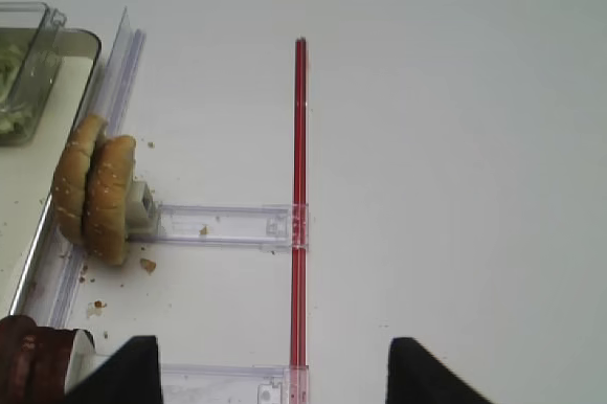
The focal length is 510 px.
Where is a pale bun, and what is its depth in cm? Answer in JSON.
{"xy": [70, 175], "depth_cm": 31.4}
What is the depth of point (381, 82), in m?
0.487
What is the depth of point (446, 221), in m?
0.400
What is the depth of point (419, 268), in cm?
37.7
